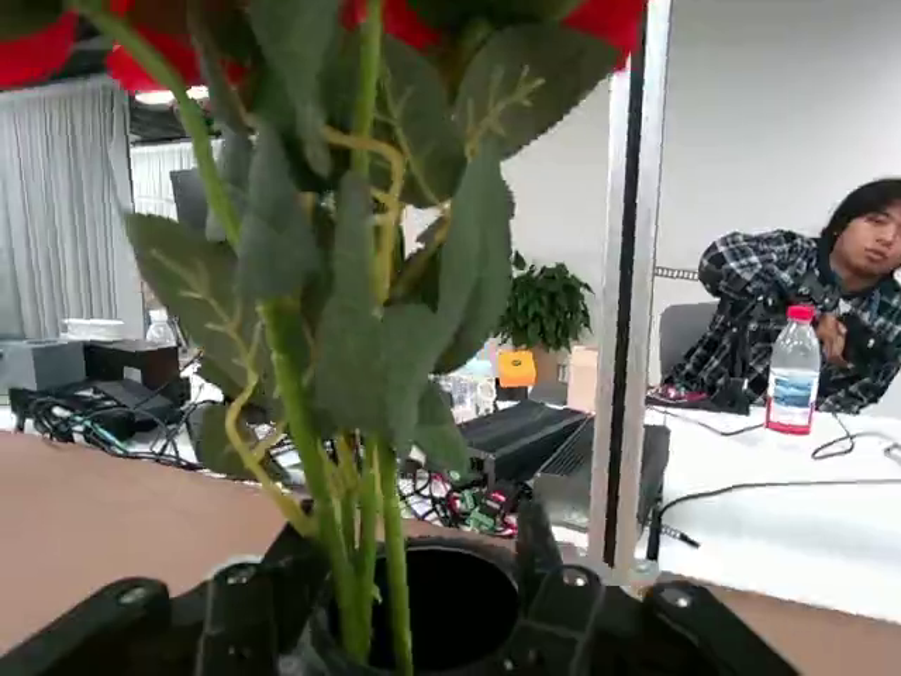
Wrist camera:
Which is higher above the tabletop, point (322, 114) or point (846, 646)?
It's point (322, 114).
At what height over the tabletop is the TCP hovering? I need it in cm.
The drop is 22.2 cm.
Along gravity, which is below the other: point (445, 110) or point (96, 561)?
Point (96, 561) is lower.
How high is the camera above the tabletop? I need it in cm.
The camera is at 29.8 cm.
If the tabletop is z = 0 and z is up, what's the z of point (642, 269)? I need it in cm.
Its height is 28.6 cm.
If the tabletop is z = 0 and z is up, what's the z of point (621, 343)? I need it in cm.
It's 22.5 cm up.
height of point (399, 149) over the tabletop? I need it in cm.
Its height is 32.0 cm.
